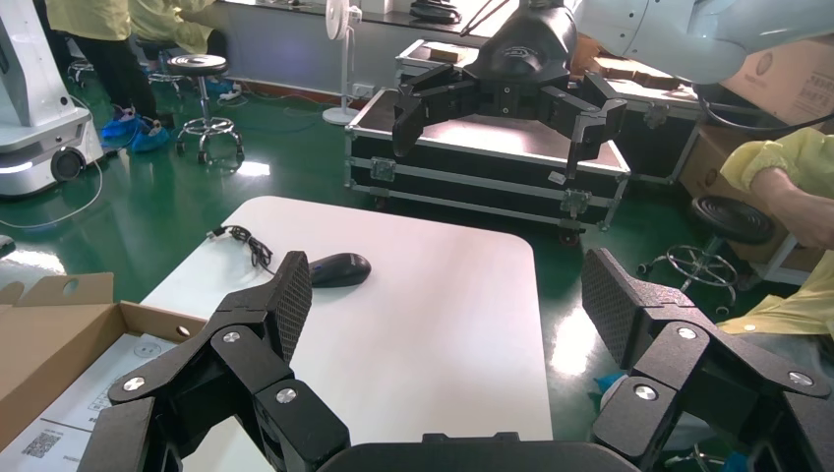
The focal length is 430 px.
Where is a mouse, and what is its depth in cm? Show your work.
Position in the image: (338, 269)
Edge pixels: (339, 254), (342, 286)
Size in the image = √((342 - 339)² + (286 - 254)²) = 32 px
Actual size ≈ 5.1 cm
Depth = focal length × actual size / size in the image = 430 × 5.1 / 32 = 68.5 cm
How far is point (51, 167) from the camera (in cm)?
184.9
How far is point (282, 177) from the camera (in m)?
2.311
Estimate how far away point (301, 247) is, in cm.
73.4
